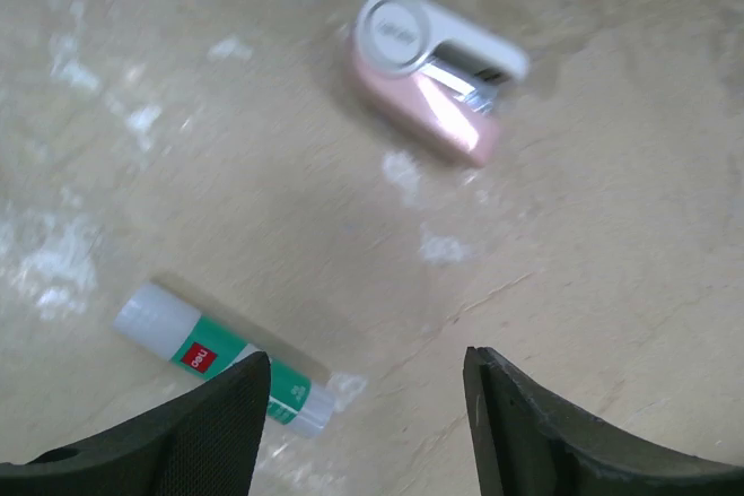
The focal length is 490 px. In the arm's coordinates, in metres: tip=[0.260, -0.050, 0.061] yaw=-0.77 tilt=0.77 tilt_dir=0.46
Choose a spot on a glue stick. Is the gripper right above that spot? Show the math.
Glue stick: pixel (165, 324)
Going straight down, the gripper lands at: (341, 322)
Error right in the picture: about -0.063 m
Error up in the picture: about 0.005 m
Picture right, in the arm's axes = (cos(yaw), sin(yaw)) = (cos(-0.77), sin(-0.77)) = (0.718, -0.696)
Picture up, in the arm's axes = (-sin(yaw), cos(yaw)) = (0.696, 0.718)
Move = error right * picture right + error up * picture up = -0.063 * (0.718, -0.696) + 0.005 * (0.696, 0.718) = (-0.042, 0.047) m
Target = tip + move = (0.260, -0.050) + (-0.042, 0.047) = (0.218, -0.003) m
Distance to move = sqrt((-0.042)^2 + 0.047^2) = 0.063 m
Lined up (within 0.02 m)? 0.063 >= 0.02, so no
